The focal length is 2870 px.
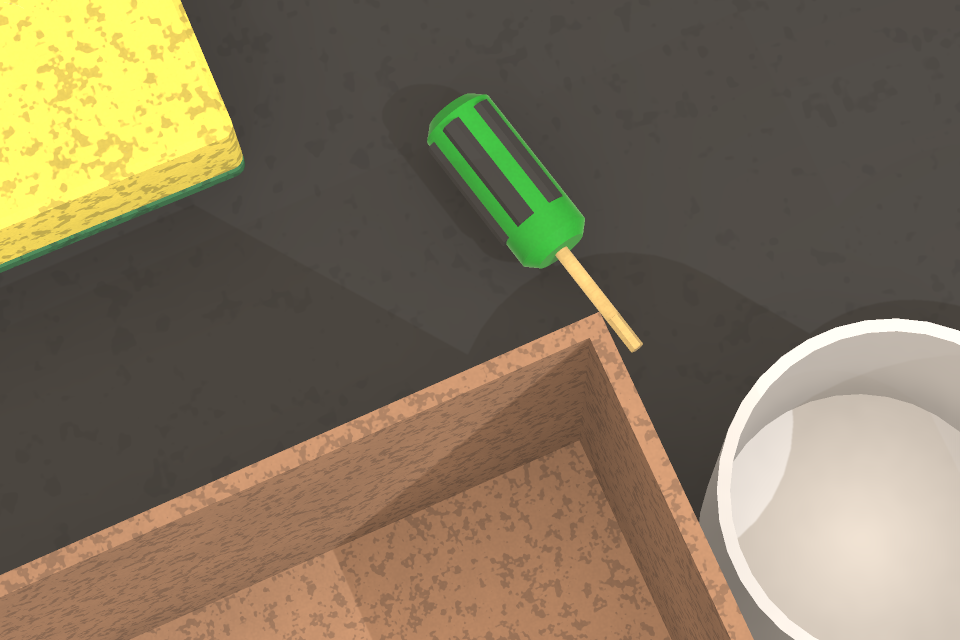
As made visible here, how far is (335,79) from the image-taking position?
2.474 ft

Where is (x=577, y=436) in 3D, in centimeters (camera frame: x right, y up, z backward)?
(2.5, -2.9, -72.2)

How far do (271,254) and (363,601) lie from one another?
0.309 feet

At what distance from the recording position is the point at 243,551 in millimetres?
673

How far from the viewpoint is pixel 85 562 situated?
0.607m

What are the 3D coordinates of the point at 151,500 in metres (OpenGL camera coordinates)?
(-0.084, -0.046, -0.729)

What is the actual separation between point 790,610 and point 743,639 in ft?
0.393

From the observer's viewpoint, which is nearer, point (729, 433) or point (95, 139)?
point (729, 433)

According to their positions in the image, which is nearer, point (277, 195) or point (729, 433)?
point (729, 433)

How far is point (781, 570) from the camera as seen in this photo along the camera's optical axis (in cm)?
71.9

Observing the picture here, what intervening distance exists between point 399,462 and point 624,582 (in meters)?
0.092

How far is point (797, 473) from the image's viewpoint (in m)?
0.724

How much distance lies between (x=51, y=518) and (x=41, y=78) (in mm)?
111

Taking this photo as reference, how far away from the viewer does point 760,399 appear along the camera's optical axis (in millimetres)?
658

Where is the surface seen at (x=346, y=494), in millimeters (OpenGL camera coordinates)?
(-31, -40, -662)

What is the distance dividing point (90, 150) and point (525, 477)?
0.137m

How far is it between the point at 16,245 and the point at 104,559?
5.46 inches

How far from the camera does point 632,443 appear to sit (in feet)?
2.035

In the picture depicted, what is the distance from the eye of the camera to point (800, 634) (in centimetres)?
64.4

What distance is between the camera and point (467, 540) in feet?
2.371
